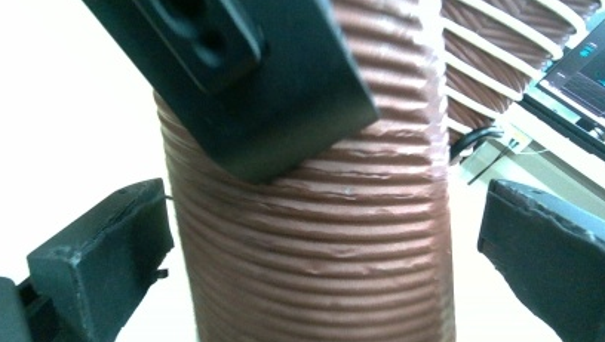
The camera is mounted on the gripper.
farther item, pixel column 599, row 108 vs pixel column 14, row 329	pixel column 599, row 108
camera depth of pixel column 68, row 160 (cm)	18.5
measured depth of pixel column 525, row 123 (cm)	132.2
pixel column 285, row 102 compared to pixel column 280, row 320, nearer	pixel column 285, row 102
